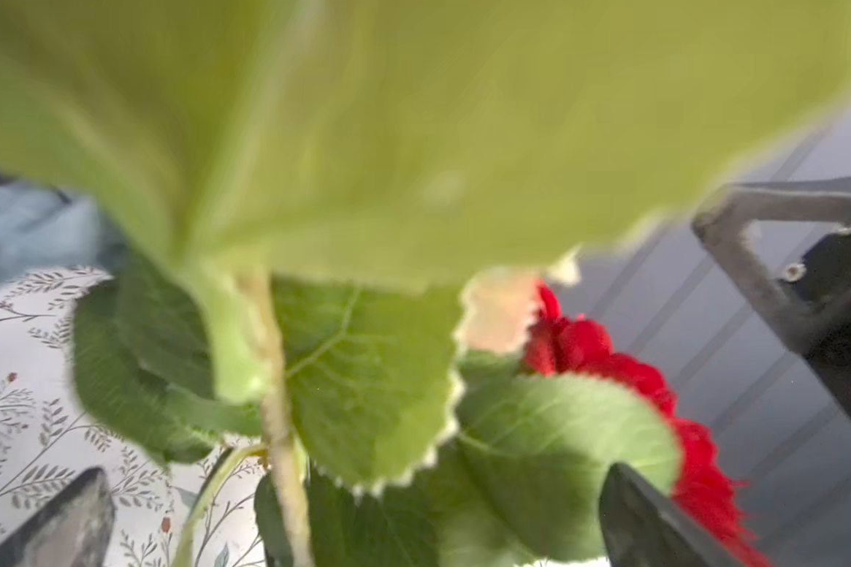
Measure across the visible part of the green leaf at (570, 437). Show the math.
Real size ≈ 3.7 cm
Endpoints: (496, 511), (623, 386)
Size in pixels = √((623 − 496)² + (511 − 386)²) = 178 px
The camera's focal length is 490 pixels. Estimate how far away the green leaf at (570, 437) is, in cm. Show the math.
Distance = focal length × real size ÷ size in pixels = 490 × 3.7 ÷ 178 = 10.2 cm
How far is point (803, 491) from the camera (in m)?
0.55
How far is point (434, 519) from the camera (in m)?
0.10
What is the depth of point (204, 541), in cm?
35.0
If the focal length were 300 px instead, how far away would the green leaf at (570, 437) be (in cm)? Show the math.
Distance = focal length × real size ÷ size in pixels = 300 × 3.7 ÷ 178 = 6.2 cm
